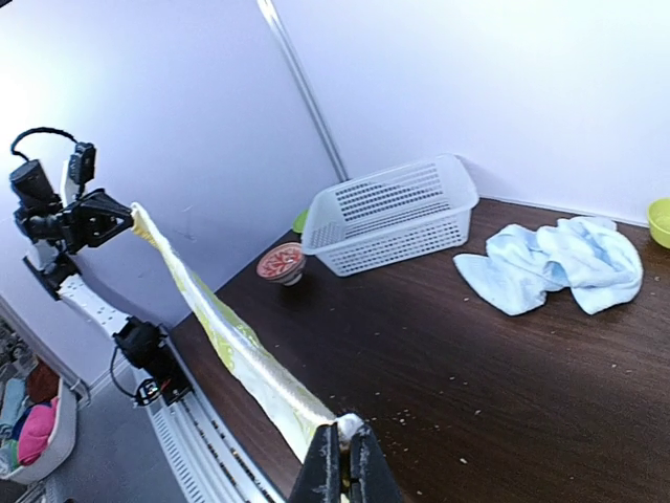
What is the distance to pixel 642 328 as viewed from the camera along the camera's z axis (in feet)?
1.197

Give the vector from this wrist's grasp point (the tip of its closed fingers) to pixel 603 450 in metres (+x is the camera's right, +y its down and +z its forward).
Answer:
(0.299, 0.174, 0.190)

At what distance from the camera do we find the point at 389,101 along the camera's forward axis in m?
0.826

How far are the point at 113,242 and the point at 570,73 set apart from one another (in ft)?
3.346

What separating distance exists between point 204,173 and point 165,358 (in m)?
0.475

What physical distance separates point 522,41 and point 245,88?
70.3cm

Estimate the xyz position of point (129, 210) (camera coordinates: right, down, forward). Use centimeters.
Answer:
(-27.9, -5.2, 41.2)

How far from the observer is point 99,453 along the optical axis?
0.548 metres

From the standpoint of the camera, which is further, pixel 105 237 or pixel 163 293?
pixel 163 293

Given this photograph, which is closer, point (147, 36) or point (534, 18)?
point (534, 18)

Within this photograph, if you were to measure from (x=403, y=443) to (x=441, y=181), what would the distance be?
1.941ft

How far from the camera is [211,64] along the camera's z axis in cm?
80.4

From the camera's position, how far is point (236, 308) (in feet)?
2.602

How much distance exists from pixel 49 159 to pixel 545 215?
3.559ft

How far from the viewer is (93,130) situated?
653 mm

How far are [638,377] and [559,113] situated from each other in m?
0.468

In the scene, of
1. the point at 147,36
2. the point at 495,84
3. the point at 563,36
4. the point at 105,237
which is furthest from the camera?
the point at 147,36

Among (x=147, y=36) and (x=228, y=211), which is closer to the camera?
(x=147, y=36)

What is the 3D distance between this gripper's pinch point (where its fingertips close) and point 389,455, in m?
0.376

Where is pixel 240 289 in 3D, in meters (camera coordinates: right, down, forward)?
(-0.247, 0.099, 0.851)

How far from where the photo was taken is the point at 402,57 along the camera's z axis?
2.331 feet

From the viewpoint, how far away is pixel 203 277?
0.927 meters

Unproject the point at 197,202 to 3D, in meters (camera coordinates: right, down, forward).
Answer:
(-0.373, -0.122, 0.872)

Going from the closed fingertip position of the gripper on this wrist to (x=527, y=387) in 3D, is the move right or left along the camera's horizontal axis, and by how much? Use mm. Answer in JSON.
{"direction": "right", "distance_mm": 241}

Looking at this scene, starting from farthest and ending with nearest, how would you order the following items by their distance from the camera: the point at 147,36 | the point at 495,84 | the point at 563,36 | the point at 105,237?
the point at 147,36 > the point at 495,84 > the point at 563,36 > the point at 105,237

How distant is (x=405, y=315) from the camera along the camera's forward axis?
1.918 ft

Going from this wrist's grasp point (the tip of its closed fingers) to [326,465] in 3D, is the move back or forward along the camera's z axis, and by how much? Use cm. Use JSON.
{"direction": "back", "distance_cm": 2.2}
